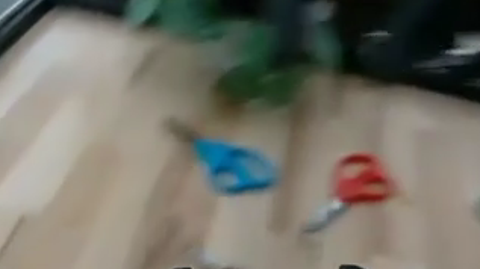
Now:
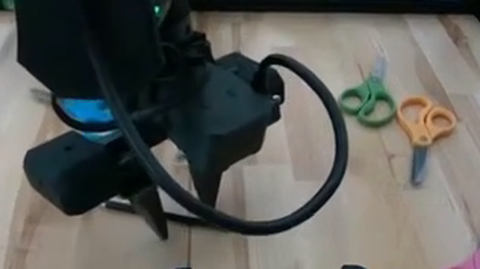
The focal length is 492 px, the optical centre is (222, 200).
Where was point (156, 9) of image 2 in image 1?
moved
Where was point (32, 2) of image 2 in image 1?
moved
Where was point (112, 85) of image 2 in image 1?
moved
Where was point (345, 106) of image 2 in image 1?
out of view
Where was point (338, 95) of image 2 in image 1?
[478, 198]
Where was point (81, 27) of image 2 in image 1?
moved
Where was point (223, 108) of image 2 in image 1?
moved
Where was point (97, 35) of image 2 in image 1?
moved
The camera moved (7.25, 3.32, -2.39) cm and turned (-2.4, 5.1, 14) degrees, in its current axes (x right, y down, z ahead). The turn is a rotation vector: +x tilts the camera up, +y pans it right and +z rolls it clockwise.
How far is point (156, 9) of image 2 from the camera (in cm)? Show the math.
Same point in image 1: it moved, so can't triangulate
Depth by eye ≈ 20.6 cm
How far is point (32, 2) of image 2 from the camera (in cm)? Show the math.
Same point in image 1: it moved, so can't triangulate
Depth by eye ≈ 20.4 cm
